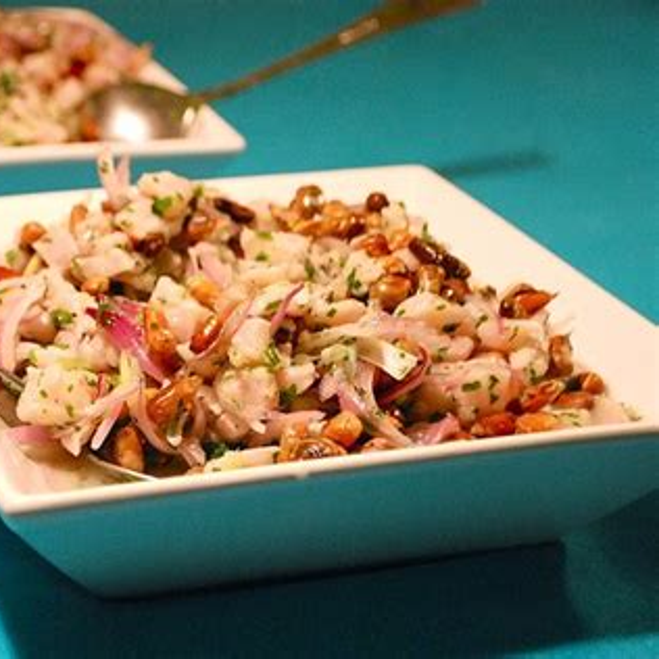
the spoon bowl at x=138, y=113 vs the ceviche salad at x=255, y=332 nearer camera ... the ceviche salad
